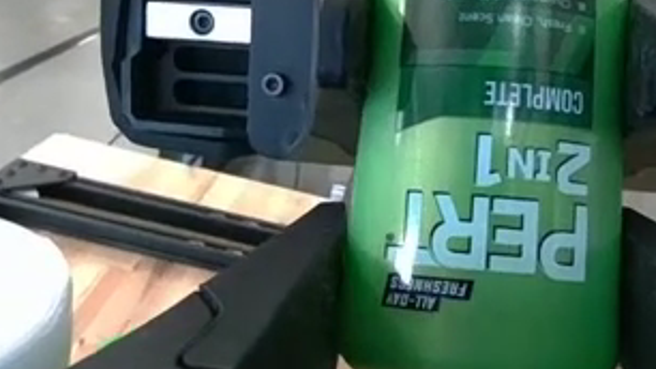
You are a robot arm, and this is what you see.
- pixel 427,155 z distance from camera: 9 centimeters
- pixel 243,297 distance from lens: 8 centimeters
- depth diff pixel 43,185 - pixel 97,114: -240 centimeters
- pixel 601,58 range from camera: 9 centimeters
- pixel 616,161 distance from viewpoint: 10 centimeters
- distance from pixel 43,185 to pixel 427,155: 68 centimeters
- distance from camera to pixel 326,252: 9 centimeters
